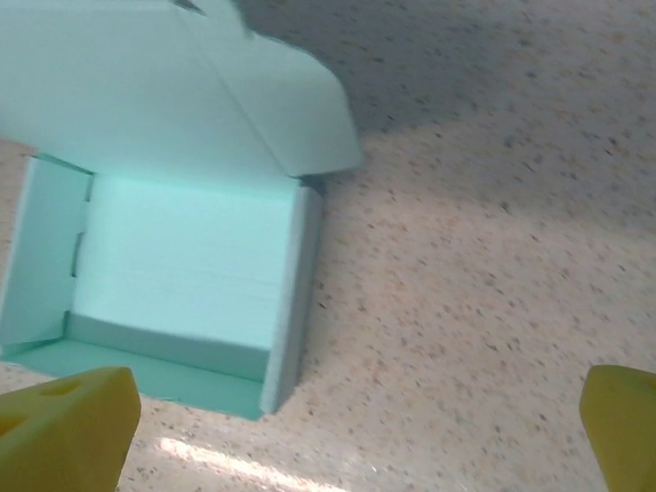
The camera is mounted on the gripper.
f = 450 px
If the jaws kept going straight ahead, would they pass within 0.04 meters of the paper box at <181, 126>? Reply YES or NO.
NO
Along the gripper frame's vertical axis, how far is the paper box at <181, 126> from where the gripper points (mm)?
29 millimeters up
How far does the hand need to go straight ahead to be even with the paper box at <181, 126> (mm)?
103 millimeters
